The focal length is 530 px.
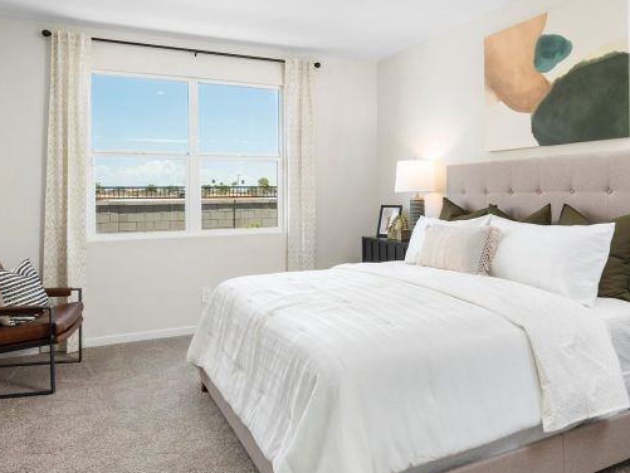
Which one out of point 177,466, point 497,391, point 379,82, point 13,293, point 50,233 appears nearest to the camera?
point 497,391

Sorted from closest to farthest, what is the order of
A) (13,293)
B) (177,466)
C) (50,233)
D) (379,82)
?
(177,466)
(13,293)
(50,233)
(379,82)

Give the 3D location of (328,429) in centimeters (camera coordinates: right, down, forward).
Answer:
(5, 59, 167)

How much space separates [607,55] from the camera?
293cm

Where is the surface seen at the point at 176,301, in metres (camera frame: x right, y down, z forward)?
(-1.23, 0.57, 4.84)

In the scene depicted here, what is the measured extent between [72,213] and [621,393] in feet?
13.0

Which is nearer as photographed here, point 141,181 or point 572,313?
point 572,313

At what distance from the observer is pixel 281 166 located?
206 inches

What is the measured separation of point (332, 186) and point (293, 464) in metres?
3.86

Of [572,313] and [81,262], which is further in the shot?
[81,262]

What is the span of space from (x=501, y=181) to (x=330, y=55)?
239 cm

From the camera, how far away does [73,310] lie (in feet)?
12.6

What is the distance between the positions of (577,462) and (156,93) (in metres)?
4.24

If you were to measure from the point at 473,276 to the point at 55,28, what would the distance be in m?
3.80

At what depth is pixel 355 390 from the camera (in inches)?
67.8

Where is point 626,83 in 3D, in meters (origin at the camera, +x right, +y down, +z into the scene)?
(1.78, -0.87, 2.84)

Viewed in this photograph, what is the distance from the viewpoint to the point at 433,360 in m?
1.84

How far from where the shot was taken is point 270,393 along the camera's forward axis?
2094 millimetres

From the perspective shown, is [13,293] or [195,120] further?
[195,120]

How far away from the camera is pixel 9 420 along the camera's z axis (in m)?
3.12

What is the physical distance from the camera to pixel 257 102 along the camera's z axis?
16.9 feet

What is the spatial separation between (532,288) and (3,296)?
10.7 feet

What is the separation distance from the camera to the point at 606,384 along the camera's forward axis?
6.90ft
